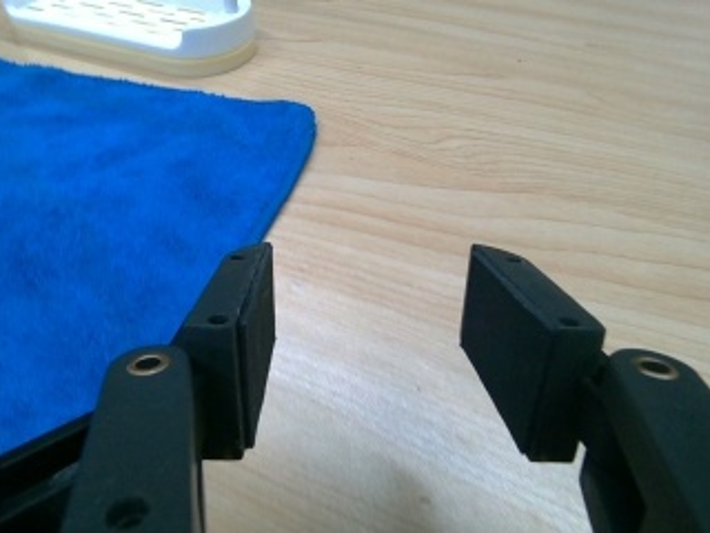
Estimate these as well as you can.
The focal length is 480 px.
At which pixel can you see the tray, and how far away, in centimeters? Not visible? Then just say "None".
x=136, y=27, 28 cm

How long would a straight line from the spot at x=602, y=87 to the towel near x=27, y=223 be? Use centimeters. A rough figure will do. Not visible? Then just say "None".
29 cm

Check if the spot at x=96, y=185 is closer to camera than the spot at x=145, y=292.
No

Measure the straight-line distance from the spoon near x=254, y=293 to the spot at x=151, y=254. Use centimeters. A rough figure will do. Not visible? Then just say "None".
None

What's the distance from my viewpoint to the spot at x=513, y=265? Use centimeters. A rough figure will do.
9 cm

